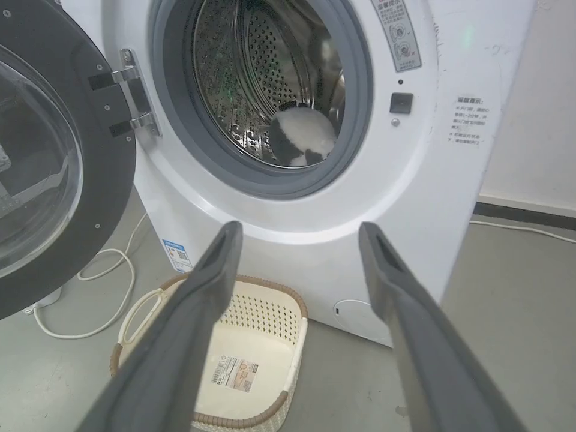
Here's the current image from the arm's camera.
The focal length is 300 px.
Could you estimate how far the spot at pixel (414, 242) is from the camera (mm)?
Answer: Its depth is about 394mm.
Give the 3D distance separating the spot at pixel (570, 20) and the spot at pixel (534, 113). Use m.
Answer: It's about 0.20m.
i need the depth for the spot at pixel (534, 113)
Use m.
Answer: Close to 0.68m.
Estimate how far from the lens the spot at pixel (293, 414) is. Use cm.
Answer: Its depth is about 52cm.
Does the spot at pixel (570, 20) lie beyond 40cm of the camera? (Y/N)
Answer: Y
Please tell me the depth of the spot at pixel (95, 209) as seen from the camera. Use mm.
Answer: Maybe 464mm.
